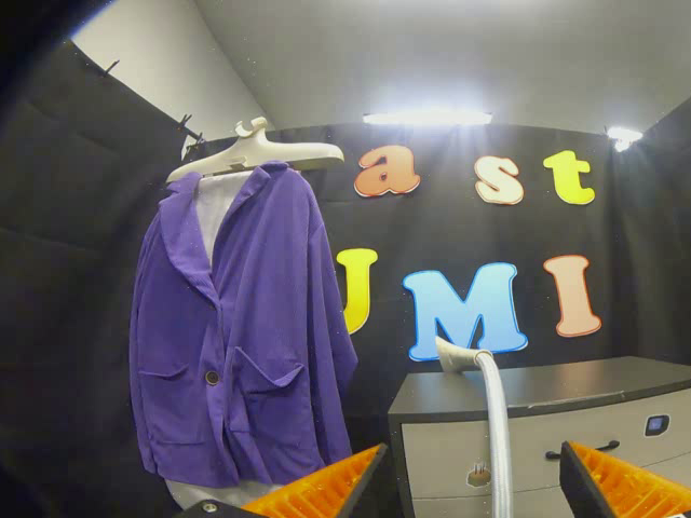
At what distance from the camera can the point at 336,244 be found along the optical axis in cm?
115.7

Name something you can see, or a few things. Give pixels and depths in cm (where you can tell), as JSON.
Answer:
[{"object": "white hanger", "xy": [257, 152]}, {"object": "drawer handle", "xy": [611, 445], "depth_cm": 30.1}, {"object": "purple jacket", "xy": [239, 350], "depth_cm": 45.9}, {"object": "cabinet", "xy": [617, 387], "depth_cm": 34.4}]

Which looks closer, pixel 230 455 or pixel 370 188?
pixel 230 455

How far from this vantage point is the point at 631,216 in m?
0.87

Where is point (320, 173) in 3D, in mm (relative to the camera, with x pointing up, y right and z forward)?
(355, -110, 1274)

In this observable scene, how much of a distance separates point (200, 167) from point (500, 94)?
2724mm

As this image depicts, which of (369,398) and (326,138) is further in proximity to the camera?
(326,138)

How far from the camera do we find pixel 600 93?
206.2 cm

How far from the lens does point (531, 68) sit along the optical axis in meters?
2.06

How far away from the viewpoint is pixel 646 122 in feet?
7.10

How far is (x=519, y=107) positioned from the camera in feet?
8.49

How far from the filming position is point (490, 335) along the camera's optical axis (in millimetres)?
909

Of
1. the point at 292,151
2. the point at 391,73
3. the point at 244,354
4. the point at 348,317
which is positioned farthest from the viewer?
the point at 391,73

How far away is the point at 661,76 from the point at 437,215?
249.9 centimetres

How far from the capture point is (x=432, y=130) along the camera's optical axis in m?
1.27

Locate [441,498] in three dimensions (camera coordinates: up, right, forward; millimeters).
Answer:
(-358, 94, 353)

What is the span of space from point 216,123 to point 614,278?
8.818 feet

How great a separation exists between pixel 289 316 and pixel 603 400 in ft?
1.47
